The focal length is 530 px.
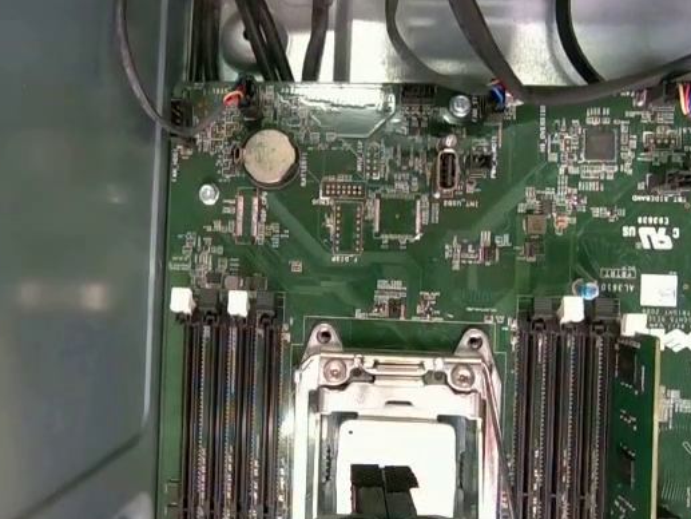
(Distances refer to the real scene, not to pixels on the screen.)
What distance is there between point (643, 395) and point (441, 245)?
82 millimetres

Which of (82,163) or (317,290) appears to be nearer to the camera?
(82,163)

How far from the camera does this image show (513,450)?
7.59 inches

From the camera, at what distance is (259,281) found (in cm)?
20.0

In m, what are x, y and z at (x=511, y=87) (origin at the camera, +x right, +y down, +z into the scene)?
(0.055, -0.057, 0.176)

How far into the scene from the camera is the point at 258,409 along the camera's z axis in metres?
0.198

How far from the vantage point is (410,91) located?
196 mm

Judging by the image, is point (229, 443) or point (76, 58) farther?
point (229, 443)

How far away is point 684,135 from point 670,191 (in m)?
0.022

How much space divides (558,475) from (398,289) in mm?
88

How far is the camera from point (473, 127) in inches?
7.83

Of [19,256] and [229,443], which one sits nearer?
[19,256]

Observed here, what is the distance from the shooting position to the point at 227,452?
19.8 centimetres

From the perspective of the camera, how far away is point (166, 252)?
0.671 ft

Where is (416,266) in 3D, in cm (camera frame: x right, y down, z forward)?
(2.6, 0.3, 19.9)

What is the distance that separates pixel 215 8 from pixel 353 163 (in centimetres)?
9.1

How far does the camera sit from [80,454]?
152 millimetres

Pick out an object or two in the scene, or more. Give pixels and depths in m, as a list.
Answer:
- green motherboard [356,242]: 0.200 m
